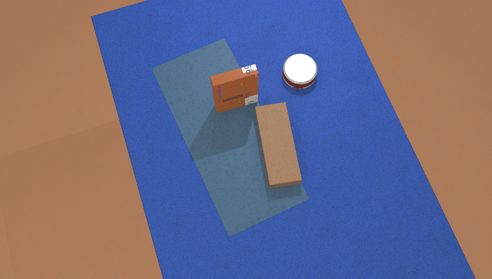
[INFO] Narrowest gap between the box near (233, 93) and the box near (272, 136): 0.024 m
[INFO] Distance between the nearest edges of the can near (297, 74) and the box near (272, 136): 0.056 m
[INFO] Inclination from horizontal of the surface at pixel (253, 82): 90 deg
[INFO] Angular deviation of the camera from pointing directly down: 20 deg
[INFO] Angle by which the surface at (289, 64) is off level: 0 deg
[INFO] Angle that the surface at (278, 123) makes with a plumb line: 90 deg
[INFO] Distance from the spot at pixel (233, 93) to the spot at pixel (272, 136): 0.137 m
